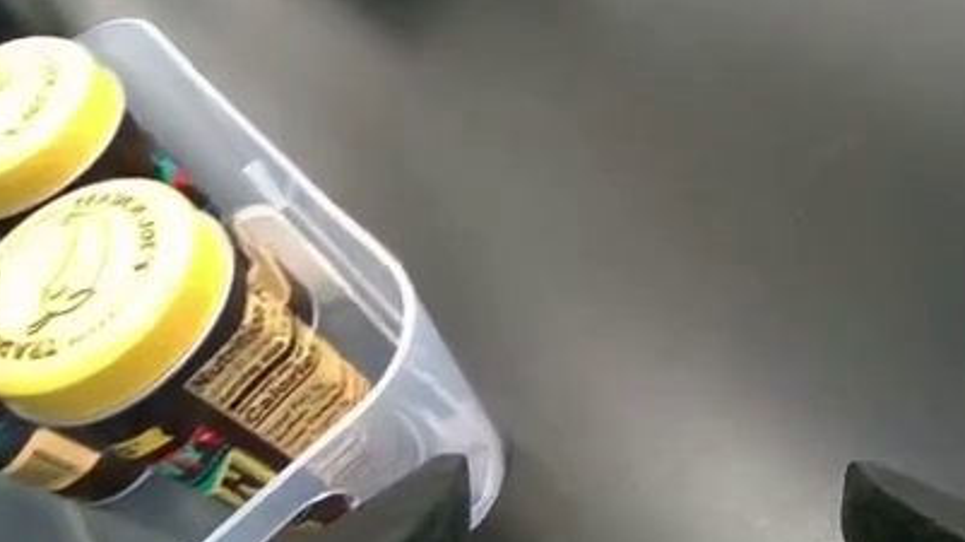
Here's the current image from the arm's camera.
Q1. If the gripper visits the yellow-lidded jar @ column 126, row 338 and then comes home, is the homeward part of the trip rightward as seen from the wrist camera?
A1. Yes.

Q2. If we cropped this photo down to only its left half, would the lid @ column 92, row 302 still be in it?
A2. Yes.

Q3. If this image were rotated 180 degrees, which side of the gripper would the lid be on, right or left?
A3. Right.

